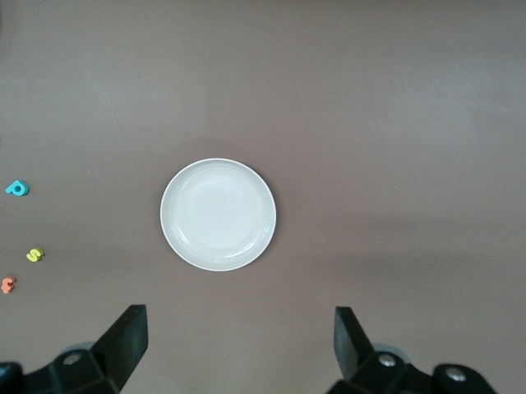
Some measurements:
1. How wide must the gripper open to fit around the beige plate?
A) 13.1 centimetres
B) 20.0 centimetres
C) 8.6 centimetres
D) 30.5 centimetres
B)
